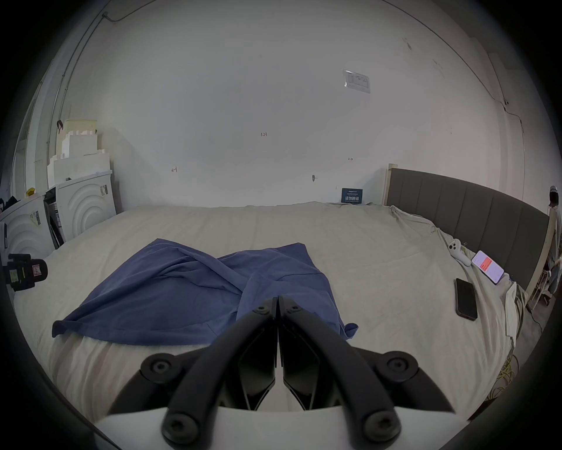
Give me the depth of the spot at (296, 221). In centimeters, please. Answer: approx. 73.6 centimeters
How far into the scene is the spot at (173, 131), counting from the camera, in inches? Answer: approx. 34.2 inches
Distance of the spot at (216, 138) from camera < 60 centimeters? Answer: no
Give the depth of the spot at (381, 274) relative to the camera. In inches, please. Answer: approx. 14.9 inches
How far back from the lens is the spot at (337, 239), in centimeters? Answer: approx. 56.5 centimeters
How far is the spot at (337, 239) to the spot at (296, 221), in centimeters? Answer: approx. 22.6 centimeters
